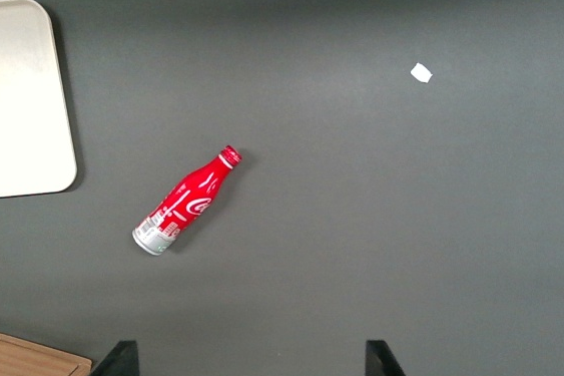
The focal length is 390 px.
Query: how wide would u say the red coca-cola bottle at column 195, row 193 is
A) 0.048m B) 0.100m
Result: A
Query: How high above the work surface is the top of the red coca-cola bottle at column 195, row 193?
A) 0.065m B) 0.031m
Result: A
